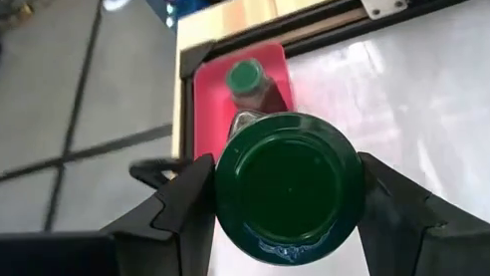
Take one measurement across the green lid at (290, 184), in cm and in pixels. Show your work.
Real span: about 4.6 cm
Endpoints: (290, 113), (290, 265)
Apparent span = 265 - 113 = 152 px
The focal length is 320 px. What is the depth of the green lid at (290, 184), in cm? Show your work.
Distance = focal length * real span / apparent span = 320 * 4.6 / 152 = 9.7 cm
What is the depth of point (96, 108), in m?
1.997
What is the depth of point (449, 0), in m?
0.429
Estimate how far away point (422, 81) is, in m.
0.396
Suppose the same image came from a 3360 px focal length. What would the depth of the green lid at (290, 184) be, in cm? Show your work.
Distance = focal length * real span / apparent span = 3360 * 4.6 / 152 = 101.7 cm
